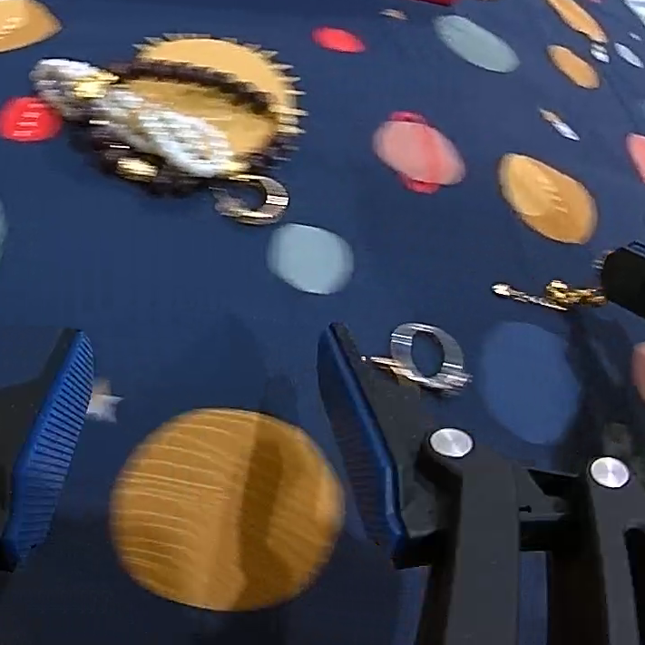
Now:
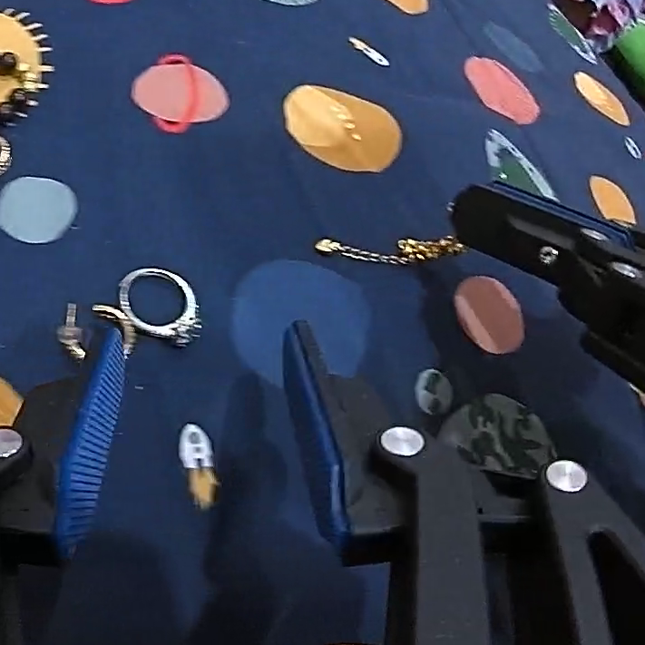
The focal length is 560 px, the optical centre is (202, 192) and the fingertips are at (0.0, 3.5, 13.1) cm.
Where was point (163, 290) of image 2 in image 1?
[428, 346]
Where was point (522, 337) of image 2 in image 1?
out of view
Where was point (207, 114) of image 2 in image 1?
[449, 177]
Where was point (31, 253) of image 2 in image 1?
[310, 302]
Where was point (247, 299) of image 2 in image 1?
[490, 358]
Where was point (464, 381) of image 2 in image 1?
[638, 434]
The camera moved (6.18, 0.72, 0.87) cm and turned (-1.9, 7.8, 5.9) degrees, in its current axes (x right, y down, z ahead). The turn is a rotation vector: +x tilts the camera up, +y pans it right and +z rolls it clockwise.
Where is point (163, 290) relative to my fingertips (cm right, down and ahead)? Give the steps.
Match in image 1: (428, 346)
Lens distortion: too large to triangulate
Estimated depth ~ 15.6 cm
Right of the camera = (x - centre x) * depth / focal length = (163 - 202) * 15.6 / 560 = -1.1 cm
Down from the camera = (y - centre y) * depth / focal length = (290 - 192) * 15.6 / 560 = 2.7 cm
Offset = (right, down, depth) - fingertips = (-1.1, 2.7, 15.6) - (0.0, 3.5, 13.1) = (-1.1, -0.8, 2.5) cm
Between the fingers? no
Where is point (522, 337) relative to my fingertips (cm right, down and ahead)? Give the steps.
Match in image 1: out of view, so can't triangulate
Estimated depth ~ 16.8 cm
Right of the camera ~ 11.2 cm
Down from the camera ~ 5.1 cm
Offset = (right, down, depth) - fingertips = (11.2, 5.1, 16.8) - (0.0, 3.5, 13.1) = (11.2, 1.6, 3.7) cm
Between the fingers? no
